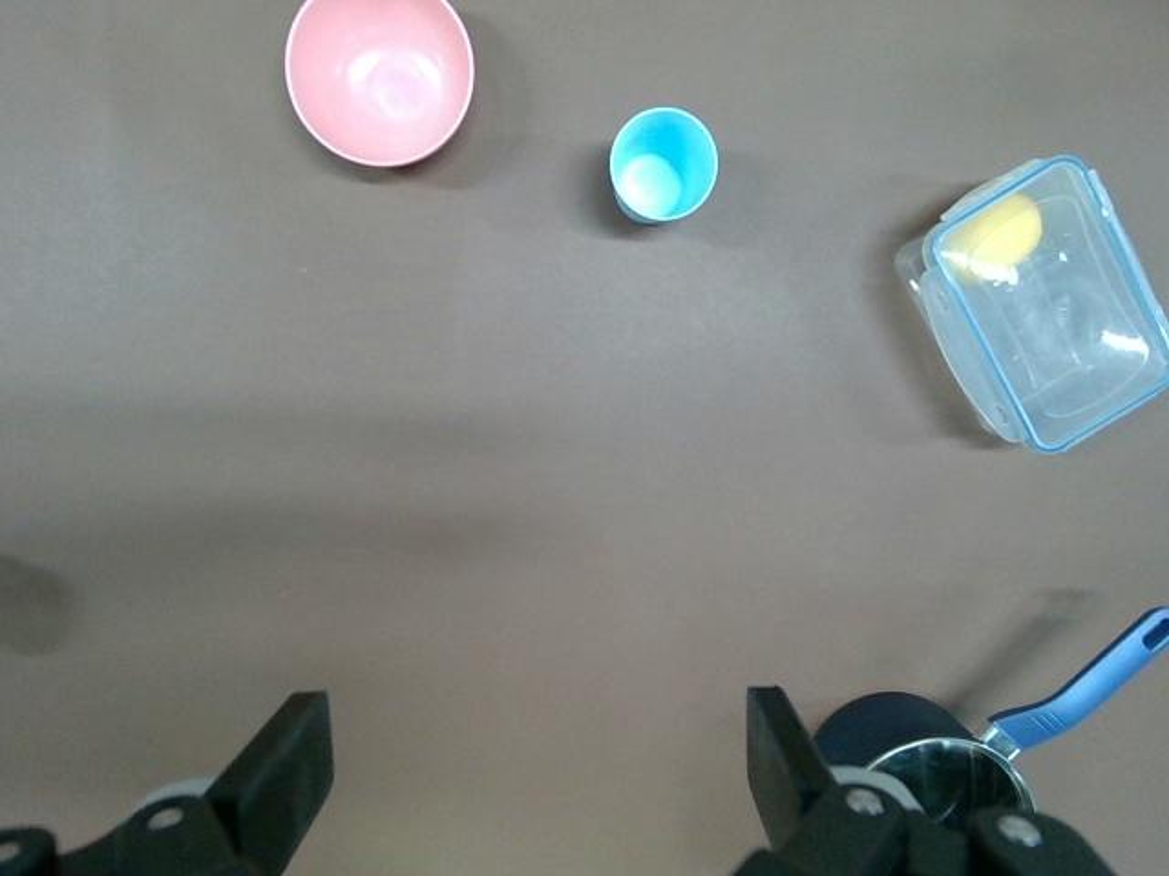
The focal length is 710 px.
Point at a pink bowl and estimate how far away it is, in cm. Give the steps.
Position in the image: (379, 72)
Opposite edges: (287, 83), (472, 83)
Size in pixels = 472 - 287 = 185 px
Real size ≈ 13.2 cm
Distance from the camera = focal length * real size / size in pixels = 710 * 13.2 / 185 = 50.7 cm
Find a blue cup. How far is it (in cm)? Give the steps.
Position in the image: (663, 156)
Opposite edges: (663, 108), (663, 221)
Size in pixels = 221 - 108 = 113 px
Real size ≈ 8.5 cm
Distance from the camera = focal length * real size / size in pixels = 710 * 8.5 / 113 = 53.4 cm
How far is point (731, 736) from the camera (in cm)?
63.9
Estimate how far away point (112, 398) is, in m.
0.58
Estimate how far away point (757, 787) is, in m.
0.14
